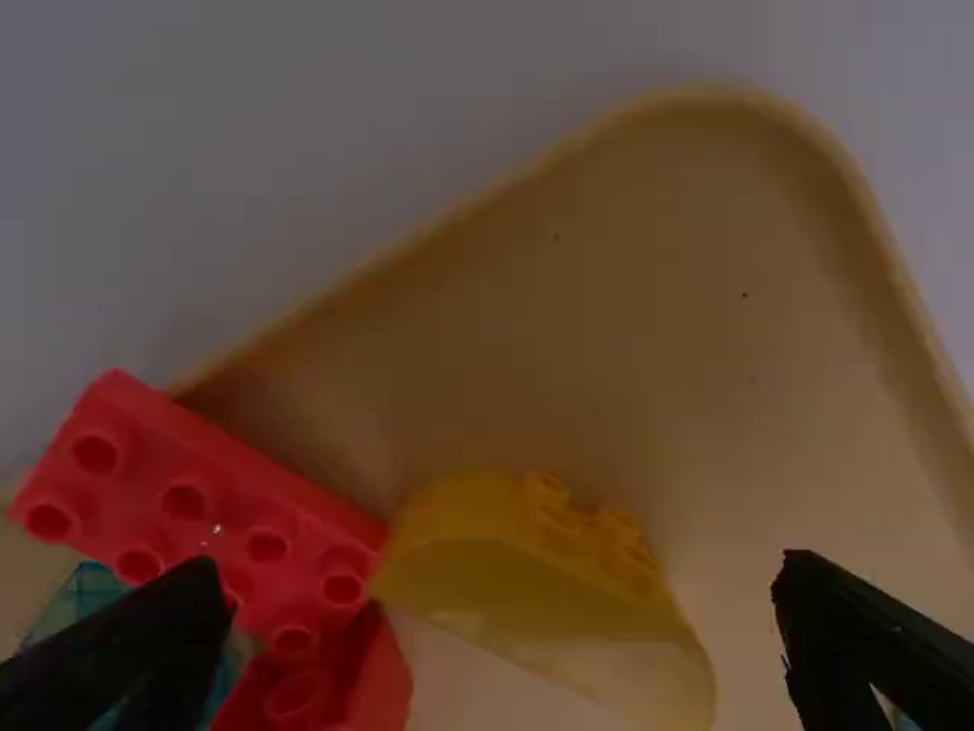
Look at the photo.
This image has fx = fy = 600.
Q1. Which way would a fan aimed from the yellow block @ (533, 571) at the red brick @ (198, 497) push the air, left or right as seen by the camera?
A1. Left

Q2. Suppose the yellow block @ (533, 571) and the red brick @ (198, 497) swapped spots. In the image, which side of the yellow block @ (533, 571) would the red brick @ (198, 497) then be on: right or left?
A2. Right

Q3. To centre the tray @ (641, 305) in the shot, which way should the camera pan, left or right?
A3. Right

